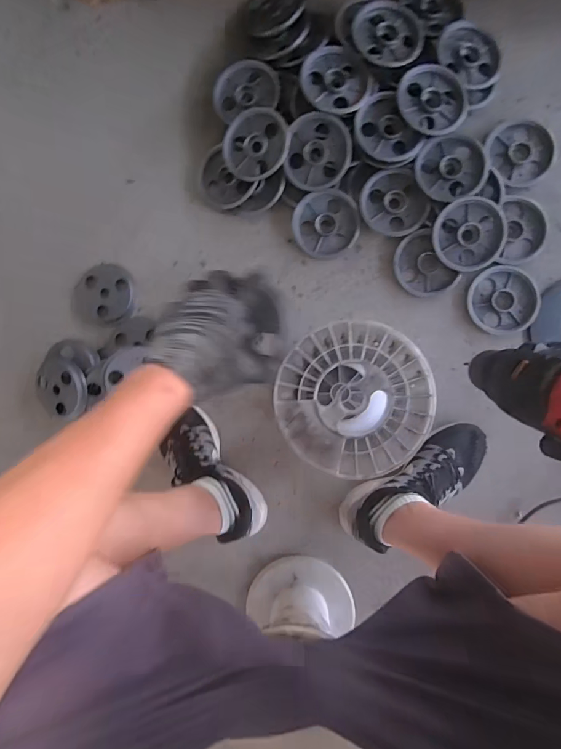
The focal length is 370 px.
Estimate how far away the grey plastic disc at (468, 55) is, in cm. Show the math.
Opposite edges: (443, 30), (497, 79)
Actual span ~ 13.2 cm
Apparent span = sqrt((497 - 443)**2 + (79 - 30)**2) = 73 px
Distance = focal length * actual span / apparent span = 370 * 13.2 / 73 = 66.9 cm
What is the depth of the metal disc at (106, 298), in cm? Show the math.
Opposite edges: (102, 262), (102, 326)
Actual span ~ 12.6 cm
Apparent span = 326 - 262 = 64 px
Distance = focal length * actual span / apparent span = 370 * 12.6 / 64 = 72.8 cm
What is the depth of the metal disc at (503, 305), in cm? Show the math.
Opposite edges: (465, 300), (540, 300)
Actual span ~ 13.7 cm
Apparent span = 540 - 465 = 75 px
Distance = focal length * actual span / apparent span = 370 * 13.7 / 75 = 67.6 cm
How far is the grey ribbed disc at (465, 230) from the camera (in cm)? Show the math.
Opposite edges: (469, 196), (469, 272)
Actual span ~ 13.5 cm
Apparent span = 272 - 196 = 76 px
Distance = focal length * actual span / apparent span = 370 * 13.5 / 76 = 65.7 cm
